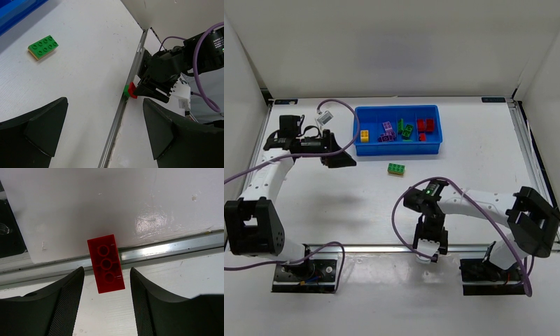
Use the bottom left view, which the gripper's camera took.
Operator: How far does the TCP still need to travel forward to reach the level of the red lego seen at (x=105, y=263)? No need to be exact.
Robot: 10 millimeters
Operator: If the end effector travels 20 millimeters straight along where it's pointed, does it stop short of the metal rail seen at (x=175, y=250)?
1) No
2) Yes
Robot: 2
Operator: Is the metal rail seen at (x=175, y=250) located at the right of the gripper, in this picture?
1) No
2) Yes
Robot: 2
